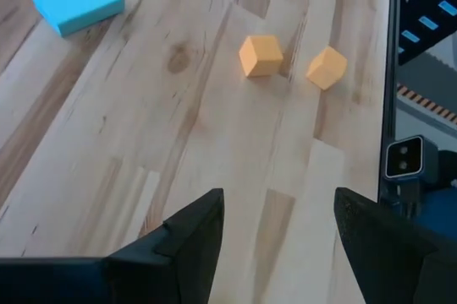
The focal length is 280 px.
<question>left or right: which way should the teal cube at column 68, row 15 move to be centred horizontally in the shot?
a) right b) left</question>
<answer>a</answer>
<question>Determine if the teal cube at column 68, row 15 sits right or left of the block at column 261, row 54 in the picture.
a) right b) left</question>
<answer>b</answer>
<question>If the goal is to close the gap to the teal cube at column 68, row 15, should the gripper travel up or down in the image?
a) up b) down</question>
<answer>a</answer>
